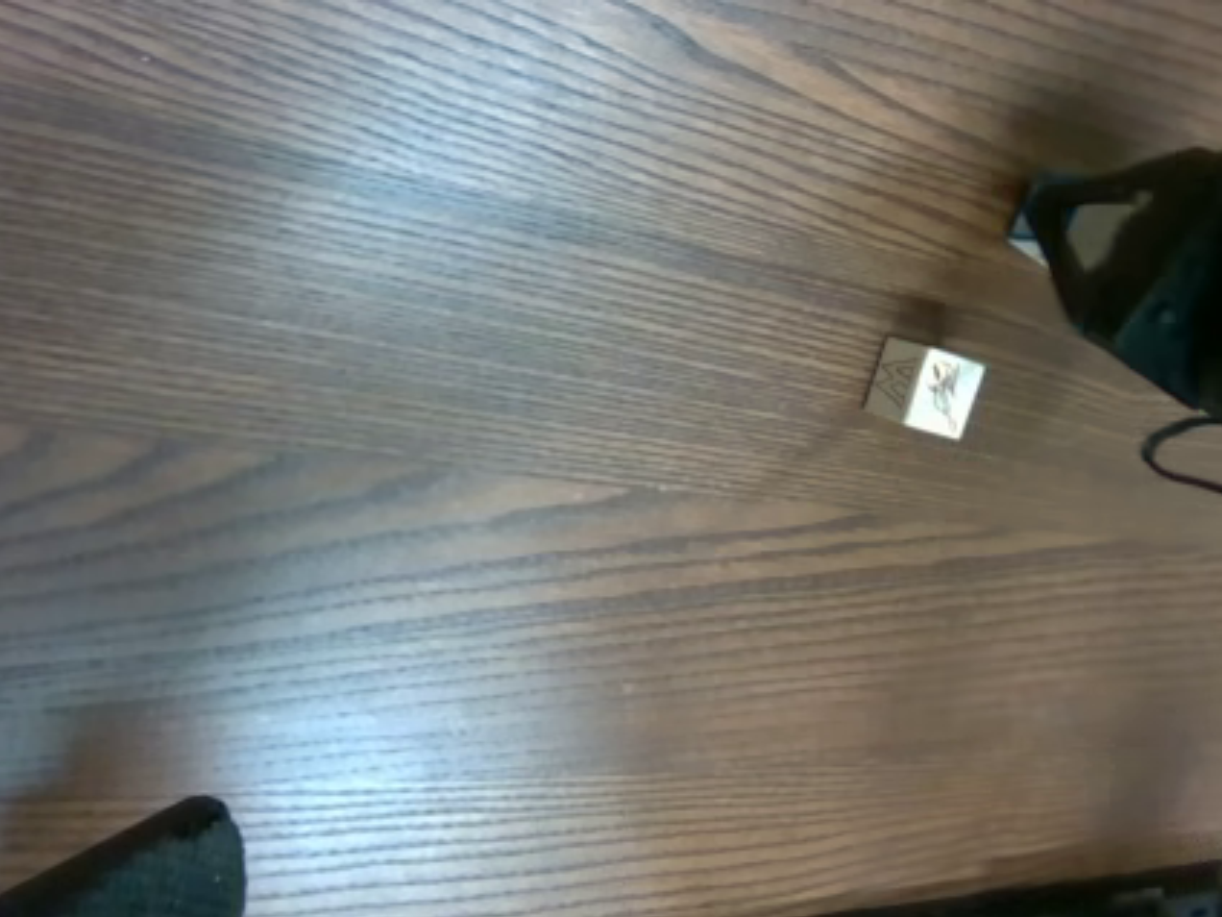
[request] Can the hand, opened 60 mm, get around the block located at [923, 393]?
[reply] yes
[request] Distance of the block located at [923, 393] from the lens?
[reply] approx. 35.4 cm
